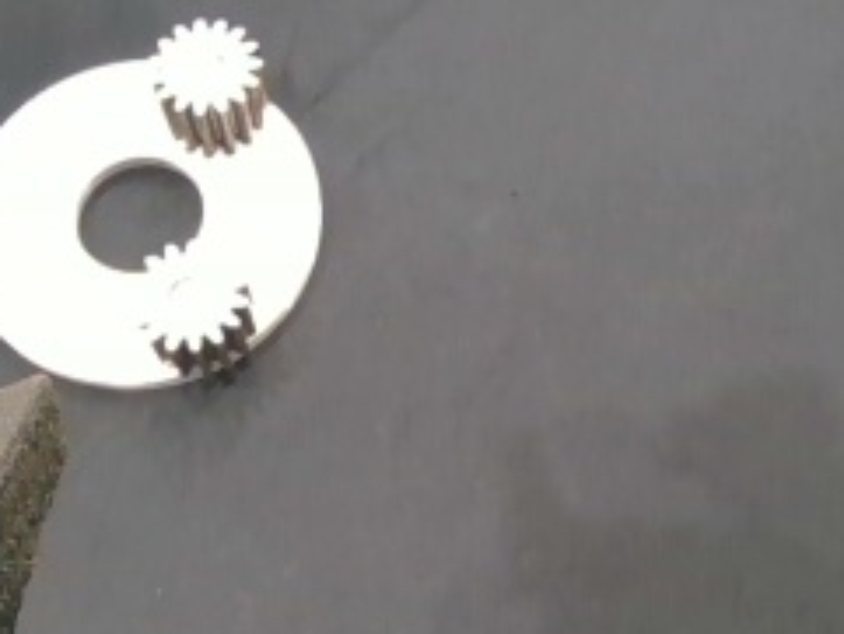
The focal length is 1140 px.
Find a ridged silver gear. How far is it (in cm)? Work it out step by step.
Location: (201, 327)
Endpoints: (152, 309), (250, 309)
Apparent size = 250 − 152 = 98 px
True size ≈ 3.4 cm
Depth = focal length × true size / apparent size = 1140 × 3.4 / 98 = 39.6 cm
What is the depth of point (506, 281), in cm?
42.8
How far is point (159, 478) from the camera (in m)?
0.407
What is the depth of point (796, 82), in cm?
45.2
